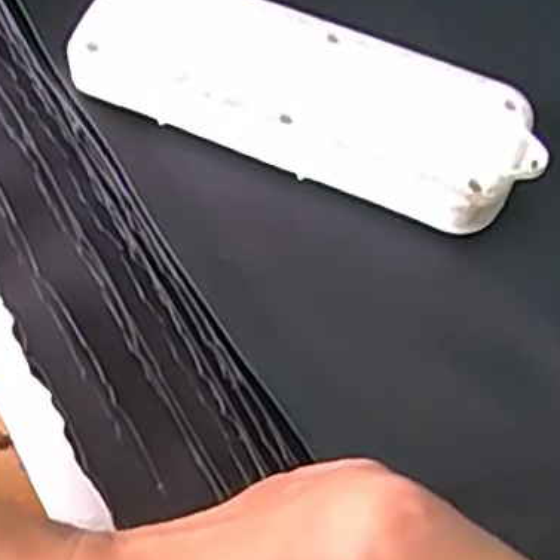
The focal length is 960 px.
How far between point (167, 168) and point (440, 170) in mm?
94

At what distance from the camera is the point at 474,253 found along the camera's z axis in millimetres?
315

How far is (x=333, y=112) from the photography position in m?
0.32

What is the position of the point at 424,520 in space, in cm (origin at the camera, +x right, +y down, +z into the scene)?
(2.9, 4.9, 19.6)

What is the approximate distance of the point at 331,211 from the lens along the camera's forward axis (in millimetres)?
321

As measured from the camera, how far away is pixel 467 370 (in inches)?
11.74

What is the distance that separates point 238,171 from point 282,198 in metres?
0.02

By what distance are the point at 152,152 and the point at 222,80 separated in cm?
3.7

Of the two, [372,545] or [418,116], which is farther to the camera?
[418,116]

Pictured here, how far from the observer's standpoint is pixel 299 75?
1.058 ft

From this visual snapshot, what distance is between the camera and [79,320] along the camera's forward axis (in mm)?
331

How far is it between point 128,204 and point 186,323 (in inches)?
1.96

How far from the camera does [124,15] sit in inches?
13.34

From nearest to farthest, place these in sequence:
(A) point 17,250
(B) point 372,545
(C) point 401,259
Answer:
1. (B) point 372,545
2. (C) point 401,259
3. (A) point 17,250

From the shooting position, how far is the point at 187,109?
0.33 m

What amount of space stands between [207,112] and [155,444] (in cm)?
11.1

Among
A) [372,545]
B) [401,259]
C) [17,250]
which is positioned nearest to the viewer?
[372,545]

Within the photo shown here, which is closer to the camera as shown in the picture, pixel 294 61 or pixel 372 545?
pixel 372 545

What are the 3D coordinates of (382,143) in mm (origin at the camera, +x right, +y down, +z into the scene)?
(33, -44, 310)

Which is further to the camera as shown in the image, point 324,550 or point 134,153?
point 134,153

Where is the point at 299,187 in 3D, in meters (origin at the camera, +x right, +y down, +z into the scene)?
(0.007, -0.031, 0.327)

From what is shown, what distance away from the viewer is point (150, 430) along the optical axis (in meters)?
0.31

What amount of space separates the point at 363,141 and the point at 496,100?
0.162ft
